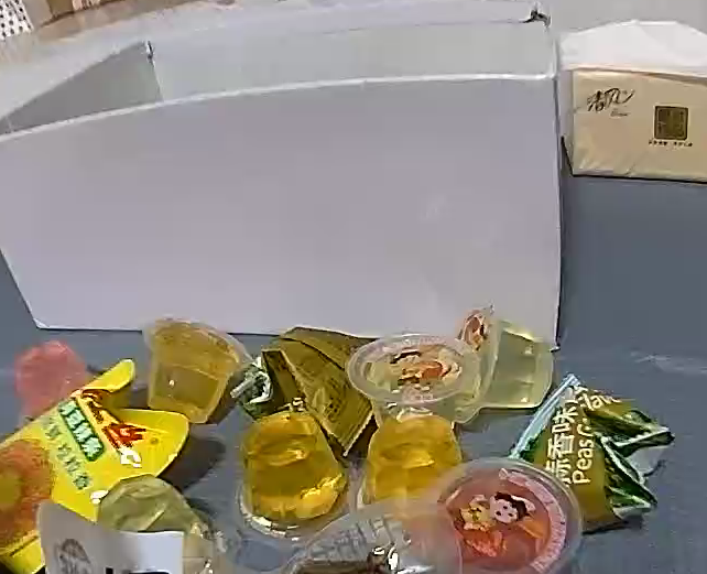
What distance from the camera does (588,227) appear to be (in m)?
0.38

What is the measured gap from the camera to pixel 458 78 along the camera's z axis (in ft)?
0.76

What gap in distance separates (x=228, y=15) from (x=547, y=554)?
1.681ft

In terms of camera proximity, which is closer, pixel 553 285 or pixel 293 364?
pixel 293 364

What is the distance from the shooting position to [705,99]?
383 millimetres

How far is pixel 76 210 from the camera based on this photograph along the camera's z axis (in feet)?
1.00

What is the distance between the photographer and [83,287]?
334 millimetres

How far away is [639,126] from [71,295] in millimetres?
358

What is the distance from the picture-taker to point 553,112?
0.23 meters

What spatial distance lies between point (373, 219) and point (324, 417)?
85mm

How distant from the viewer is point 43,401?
0.28 meters

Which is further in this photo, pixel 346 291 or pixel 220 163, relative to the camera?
pixel 346 291

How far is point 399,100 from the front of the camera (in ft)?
0.79

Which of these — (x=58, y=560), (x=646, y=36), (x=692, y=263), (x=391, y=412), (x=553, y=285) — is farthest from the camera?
(x=646, y=36)

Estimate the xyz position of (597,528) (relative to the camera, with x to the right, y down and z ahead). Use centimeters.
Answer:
(8.3, 7.6, 20.5)

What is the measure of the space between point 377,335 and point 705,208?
0.24 meters

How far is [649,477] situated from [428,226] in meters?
0.12

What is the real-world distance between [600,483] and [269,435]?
4.29 inches

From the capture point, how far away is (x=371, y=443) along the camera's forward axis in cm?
22.2

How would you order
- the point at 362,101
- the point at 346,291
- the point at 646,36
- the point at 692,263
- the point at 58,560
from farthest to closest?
1. the point at 646,36
2. the point at 692,263
3. the point at 346,291
4. the point at 362,101
5. the point at 58,560

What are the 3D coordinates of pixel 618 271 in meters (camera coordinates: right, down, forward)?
(0.137, -0.013, 0.334)

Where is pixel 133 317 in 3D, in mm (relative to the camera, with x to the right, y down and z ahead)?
(-113, 14, 337)

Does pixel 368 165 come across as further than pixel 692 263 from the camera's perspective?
No
